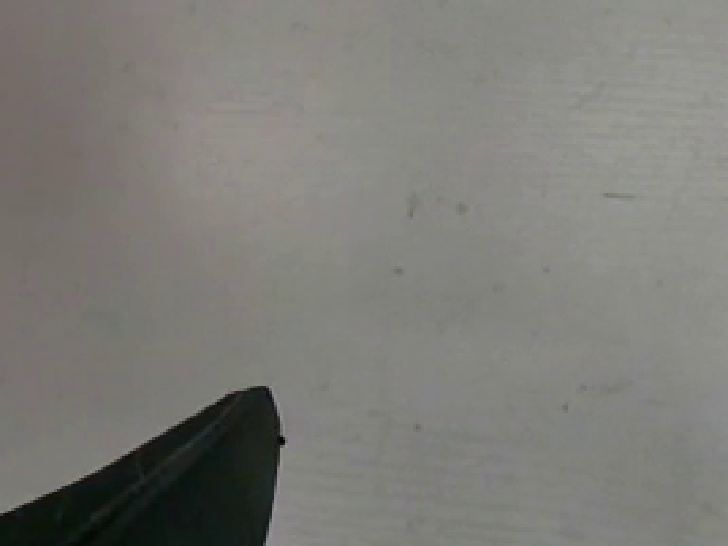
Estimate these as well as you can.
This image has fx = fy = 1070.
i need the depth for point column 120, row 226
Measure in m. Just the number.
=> 0.354
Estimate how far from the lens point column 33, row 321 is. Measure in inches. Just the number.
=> 14.2
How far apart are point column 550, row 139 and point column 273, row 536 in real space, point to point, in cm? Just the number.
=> 15.0
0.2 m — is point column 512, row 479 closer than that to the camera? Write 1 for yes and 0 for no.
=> 0
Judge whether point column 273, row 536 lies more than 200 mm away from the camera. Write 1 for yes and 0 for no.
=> 1
